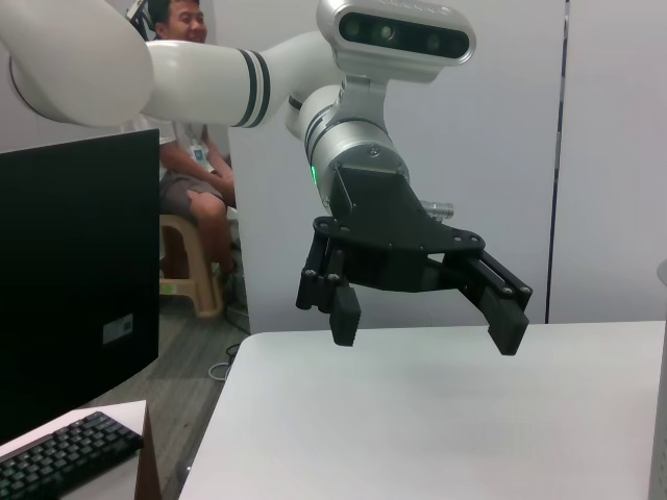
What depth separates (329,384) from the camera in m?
0.663

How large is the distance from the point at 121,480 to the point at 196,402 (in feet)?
3.952

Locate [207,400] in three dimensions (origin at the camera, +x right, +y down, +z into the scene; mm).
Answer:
(-425, 474, 2047)

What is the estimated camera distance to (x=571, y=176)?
2.473 feet

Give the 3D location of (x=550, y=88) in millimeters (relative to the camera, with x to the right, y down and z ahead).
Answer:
(236, -186, 714)

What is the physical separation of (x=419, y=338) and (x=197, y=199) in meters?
1.758

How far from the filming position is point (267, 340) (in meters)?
0.767

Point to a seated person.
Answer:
(187, 156)

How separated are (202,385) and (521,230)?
1.583 meters

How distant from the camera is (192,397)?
2.073 metres

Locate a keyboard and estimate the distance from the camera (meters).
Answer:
(64, 457), 0.865 meters

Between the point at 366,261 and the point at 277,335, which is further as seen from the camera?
the point at 277,335

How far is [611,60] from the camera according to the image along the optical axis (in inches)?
27.44

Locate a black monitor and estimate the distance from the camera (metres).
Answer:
[78,282], 0.788 metres

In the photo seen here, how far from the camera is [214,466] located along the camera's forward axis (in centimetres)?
55.1

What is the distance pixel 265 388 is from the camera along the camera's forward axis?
2.183ft

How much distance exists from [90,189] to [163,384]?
1.521 m

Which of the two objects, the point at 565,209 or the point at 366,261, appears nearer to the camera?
the point at 366,261

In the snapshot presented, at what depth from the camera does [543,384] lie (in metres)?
0.643
